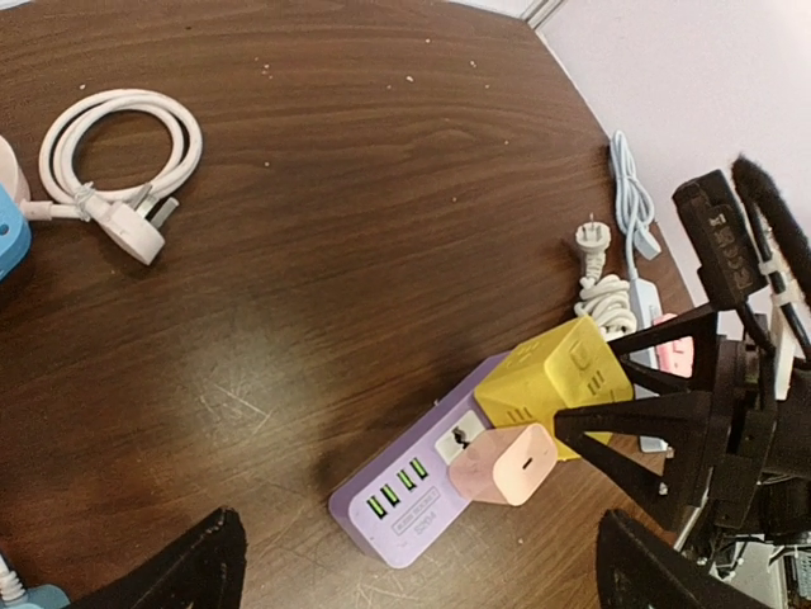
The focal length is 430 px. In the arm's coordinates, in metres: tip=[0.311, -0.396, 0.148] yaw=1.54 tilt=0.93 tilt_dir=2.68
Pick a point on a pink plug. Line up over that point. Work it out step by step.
Pink plug: at (502, 468)
Where the gripper would land: (291, 504)
Gap right in the image ~ 0.082 m
Gap up in the image ~ 0.021 m
Image right, in the arm's axes = (cos(yaw), sin(yaw)) = (cos(1.54), sin(1.54)) = (0.031, 1.000)
Image up, in the arm's axes = (-sin(yaw), cos(yaw)) = (-1.000, 0.031)
Move = gap right * image right + gap up * image up = 0.082 * (0.031, 1.000) + 0.021 * (-1.000, 0.031) = (-0.018, 0.083) m
New position = tip + move = (0.311, -0.396) + (-0.018, 0.083) = (0.293, -0.313) m
Length of the move = sqrt((-0.018)**2 + 0.083**2) = 0.085 m
Lined up before moving (within 0.02 m)? 0.085 >= 0.02, so no
